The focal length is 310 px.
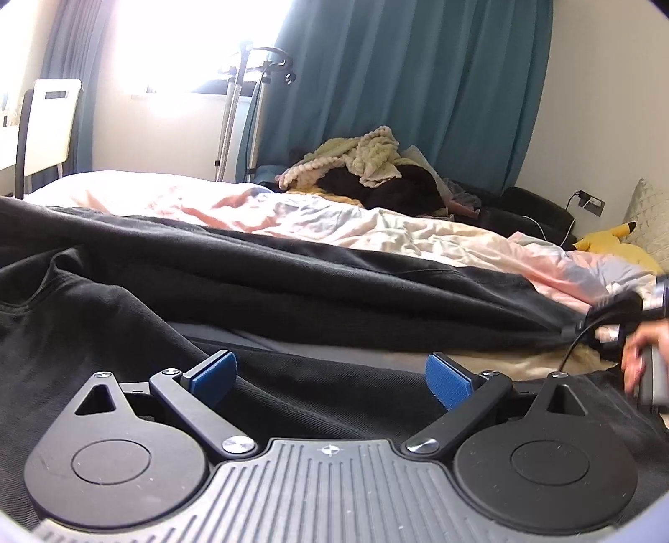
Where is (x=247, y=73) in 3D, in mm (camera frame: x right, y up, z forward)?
(-367, 902, 1118)

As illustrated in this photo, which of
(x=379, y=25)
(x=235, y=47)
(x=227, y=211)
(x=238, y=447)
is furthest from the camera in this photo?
(x=379, y=25)

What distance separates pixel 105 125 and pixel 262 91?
1020 millimetres

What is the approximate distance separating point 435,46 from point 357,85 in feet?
1.690

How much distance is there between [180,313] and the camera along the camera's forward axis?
23.8cm

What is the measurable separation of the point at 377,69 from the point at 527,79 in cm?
106.7

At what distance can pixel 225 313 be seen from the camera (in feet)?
0.800

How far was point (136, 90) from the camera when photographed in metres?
1.219

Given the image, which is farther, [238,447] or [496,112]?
[496,112]

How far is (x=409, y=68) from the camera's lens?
4.447 feet

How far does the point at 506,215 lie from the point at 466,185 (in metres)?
0.659

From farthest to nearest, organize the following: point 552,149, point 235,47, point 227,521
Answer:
point 552,149 → point 235,47 → point 227,521

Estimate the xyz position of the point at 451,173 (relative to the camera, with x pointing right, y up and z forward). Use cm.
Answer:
(71.3, 63.8, 170.3)

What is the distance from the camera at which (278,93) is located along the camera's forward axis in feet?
4.349

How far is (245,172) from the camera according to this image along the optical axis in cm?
127.4

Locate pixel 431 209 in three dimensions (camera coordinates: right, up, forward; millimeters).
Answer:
(437, 310, 1311)

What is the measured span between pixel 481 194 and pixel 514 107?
649 mm

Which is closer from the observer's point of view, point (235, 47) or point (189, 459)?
point (189, 459)

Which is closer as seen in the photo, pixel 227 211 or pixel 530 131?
pixel 227 211

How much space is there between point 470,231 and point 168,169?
60.11 inches

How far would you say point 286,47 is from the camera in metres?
1.204

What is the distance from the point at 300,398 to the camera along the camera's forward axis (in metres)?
0.196

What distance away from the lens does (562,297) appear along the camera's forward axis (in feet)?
1.679
